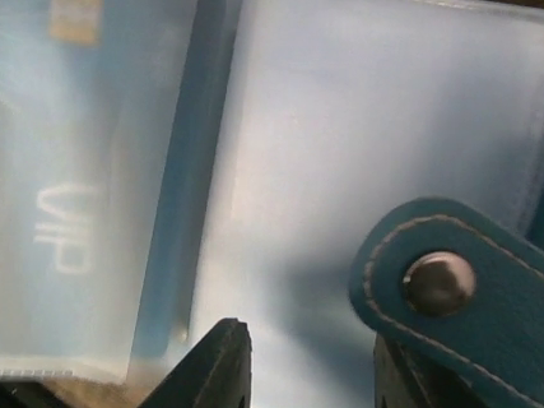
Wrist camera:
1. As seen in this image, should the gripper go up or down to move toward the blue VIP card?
up
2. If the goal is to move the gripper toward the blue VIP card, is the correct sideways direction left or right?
left
